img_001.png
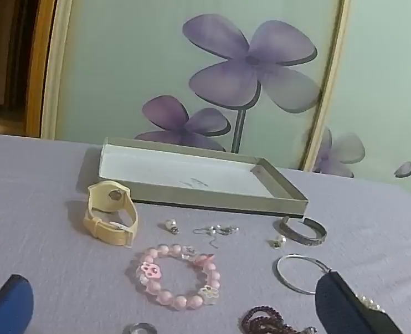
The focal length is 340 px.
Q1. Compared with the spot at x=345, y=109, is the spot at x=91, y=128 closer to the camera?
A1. Yes.

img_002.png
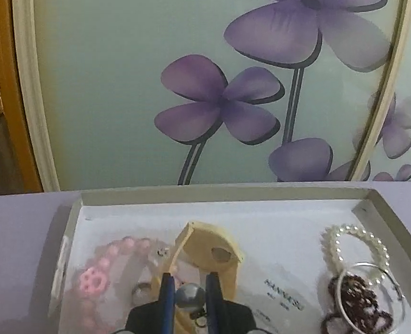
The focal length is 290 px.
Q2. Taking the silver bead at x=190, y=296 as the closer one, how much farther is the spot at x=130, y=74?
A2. 41.9 cm.

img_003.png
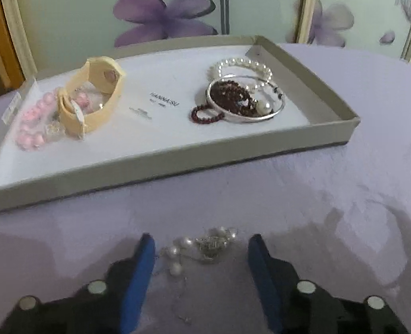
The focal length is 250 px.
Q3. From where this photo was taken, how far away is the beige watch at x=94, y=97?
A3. 22.1 cm.

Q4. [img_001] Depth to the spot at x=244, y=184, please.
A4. 56.6 cm.

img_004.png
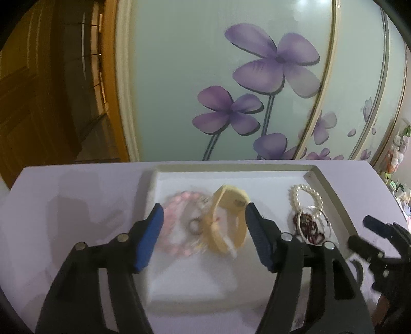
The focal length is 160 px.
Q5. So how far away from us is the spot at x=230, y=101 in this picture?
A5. 53.7 cm.

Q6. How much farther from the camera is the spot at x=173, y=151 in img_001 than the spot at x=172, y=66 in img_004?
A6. 17.9 cm.

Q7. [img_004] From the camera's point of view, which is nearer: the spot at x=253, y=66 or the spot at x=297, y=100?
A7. The spot at x=253, y=66.

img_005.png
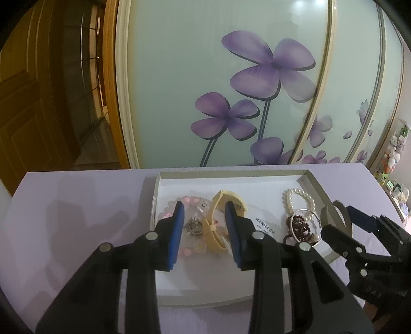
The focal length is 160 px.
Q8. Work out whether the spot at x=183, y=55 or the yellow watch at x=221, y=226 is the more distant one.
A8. The spot at x=183, y=55.

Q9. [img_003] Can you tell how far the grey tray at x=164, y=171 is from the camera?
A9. 14.9 cm.

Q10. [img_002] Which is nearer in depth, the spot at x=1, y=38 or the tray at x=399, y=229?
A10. The tray at x=399, y=229.

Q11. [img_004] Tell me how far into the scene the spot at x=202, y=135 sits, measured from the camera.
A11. 61.9 cm.

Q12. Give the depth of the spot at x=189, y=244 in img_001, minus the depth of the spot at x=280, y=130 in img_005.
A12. -30.9 cm.

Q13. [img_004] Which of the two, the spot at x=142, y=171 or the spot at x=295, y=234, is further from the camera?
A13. The spot at x=142, y=171.

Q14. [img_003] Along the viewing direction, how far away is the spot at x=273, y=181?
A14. 15.5 cm.

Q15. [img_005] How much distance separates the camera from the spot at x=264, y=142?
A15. 69.2 cm.

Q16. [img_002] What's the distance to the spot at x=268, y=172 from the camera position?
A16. 73.5 cm.

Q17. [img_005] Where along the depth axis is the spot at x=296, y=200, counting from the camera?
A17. 24.8 cm.

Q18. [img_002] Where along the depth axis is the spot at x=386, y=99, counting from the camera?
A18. 65.4 cm.

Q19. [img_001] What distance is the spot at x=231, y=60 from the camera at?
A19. 94.0 cm.

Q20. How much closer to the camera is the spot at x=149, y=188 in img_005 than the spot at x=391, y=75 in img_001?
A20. 88.3 cm.

